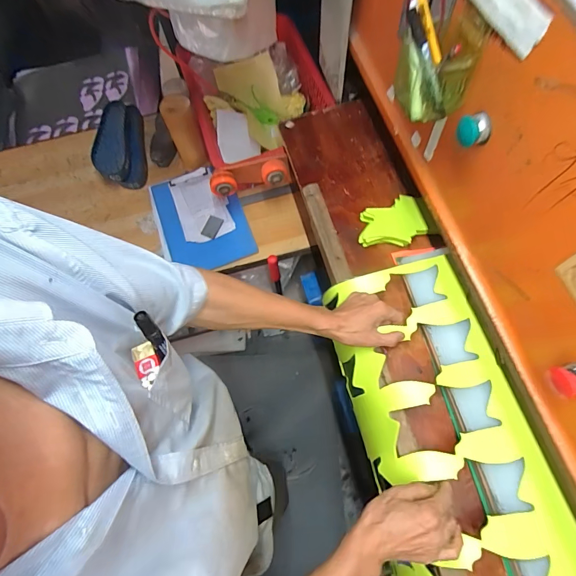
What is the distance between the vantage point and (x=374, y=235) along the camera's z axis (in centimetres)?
69.4

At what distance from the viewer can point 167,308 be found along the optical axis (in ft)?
1.384

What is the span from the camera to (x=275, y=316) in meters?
0.532

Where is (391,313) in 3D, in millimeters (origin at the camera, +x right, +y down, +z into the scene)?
(167, 41, 581)

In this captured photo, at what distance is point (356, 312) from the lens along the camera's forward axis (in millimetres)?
577

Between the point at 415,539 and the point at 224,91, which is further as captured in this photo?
the point at 224,91

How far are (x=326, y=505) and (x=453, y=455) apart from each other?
1.008 meters

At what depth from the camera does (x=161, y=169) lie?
1092 millimetres

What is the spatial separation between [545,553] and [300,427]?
0.999m

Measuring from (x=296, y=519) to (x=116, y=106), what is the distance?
1.532 meters

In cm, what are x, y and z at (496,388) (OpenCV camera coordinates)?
(31.8, 15.4, 55.0)

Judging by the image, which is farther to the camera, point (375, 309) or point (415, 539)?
point (375, 309)

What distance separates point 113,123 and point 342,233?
83.8 cm

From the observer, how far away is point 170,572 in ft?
0.948

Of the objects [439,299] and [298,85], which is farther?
[298,85]

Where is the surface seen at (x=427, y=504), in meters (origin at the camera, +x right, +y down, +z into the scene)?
(0.179, 0.278, 0.462)

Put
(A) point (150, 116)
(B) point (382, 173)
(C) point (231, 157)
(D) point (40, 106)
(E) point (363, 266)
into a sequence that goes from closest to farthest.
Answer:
1. (E) point (363, 266)
2. (B) point (382, 173)
3. (C) point (231, 157)
4. (A) point (150, 116)
5. (D) point (40, 106)

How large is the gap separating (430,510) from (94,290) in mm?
467

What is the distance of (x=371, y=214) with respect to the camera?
719 millimetres

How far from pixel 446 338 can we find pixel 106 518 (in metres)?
0.525

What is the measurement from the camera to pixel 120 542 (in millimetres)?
260

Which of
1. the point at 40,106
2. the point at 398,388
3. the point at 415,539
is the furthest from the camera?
the point at 40,106

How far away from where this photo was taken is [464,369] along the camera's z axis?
0.565 m
